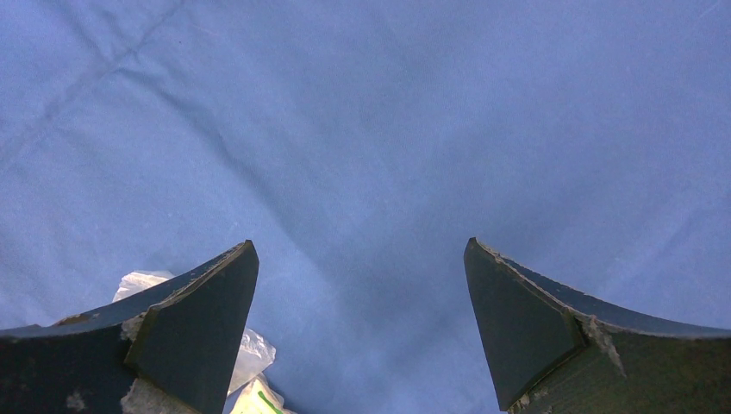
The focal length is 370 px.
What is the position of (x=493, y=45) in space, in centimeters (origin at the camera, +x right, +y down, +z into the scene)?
(8.4, -10.5, 23.9)

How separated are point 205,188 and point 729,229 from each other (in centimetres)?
35.0

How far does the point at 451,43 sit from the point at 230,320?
209 mm

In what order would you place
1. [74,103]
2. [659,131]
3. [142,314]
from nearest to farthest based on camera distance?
[142,314]
[74,103]
[659,131]

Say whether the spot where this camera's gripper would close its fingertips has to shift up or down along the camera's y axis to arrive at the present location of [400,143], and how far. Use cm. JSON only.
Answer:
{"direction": "up", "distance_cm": 5.8}

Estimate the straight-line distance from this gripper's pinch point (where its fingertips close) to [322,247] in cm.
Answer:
8.9

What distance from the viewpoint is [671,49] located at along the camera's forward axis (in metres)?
0.248

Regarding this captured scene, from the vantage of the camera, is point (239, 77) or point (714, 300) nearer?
point (239, 77)

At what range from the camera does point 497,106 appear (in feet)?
0.790

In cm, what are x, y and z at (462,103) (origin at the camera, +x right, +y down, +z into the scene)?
(6.4, -6.7, 23.9)

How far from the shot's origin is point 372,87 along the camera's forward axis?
235 mm

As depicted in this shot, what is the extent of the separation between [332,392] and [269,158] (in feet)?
0.507

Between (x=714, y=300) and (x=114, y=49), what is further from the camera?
(x=714, y=300)

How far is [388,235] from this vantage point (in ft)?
0.781

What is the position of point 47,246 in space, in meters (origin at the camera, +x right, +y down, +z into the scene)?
(-0.190, 0.023, 0.222)

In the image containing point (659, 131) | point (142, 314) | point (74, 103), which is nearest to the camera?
point (142, 314)

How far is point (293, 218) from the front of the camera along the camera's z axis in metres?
0.233

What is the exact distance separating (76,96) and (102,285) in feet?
0.376

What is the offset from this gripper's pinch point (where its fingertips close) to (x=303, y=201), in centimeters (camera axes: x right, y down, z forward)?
(-3.6, -2.1, 8.4)

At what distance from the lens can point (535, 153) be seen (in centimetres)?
24.3

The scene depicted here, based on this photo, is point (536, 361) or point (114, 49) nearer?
point (536, 361)

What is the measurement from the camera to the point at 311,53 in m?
0.231

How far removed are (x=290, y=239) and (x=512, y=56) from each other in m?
0.185

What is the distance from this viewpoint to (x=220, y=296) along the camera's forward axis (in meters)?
0.111

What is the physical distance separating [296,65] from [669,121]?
0.820ft

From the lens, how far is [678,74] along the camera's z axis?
0.248 meters

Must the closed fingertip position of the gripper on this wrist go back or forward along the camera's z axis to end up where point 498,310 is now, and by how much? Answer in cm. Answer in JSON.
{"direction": "back", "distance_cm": 3.6}
